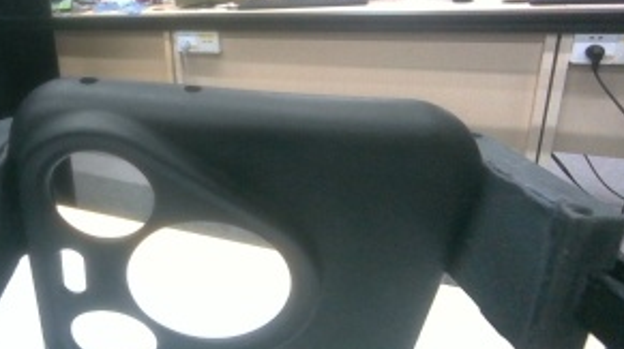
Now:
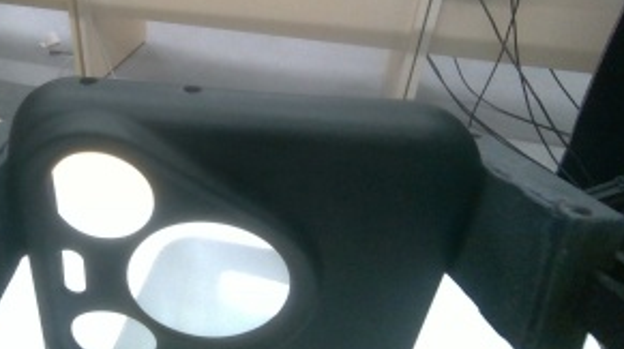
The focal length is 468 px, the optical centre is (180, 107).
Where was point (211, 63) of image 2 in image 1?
hidden
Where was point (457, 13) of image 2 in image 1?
[582, 108]
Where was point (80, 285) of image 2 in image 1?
moved
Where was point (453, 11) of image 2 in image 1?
[577, 106]
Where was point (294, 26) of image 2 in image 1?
hidden
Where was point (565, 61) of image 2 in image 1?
out of view
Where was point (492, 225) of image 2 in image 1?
on the gripper
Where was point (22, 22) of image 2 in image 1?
hidden
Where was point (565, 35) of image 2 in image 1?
out of view
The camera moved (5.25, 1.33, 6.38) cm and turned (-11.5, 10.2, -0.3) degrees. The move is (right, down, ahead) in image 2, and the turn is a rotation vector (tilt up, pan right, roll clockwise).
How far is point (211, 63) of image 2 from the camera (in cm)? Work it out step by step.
In image 1: hidden, so can't triangulate
Depth by eye ≈ 212.5 cm
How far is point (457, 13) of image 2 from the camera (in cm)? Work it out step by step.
In image 1: (582, 108)
Lens distortion: small
With the camera's turn undone = (582, 108) rotated by (11.5, -10.2, 0.3) degrees = (461, 20)
Parallax in y = 20 - 13 = 7 px, too small to triangulate
Depth by eye ≈ 135.8 cm
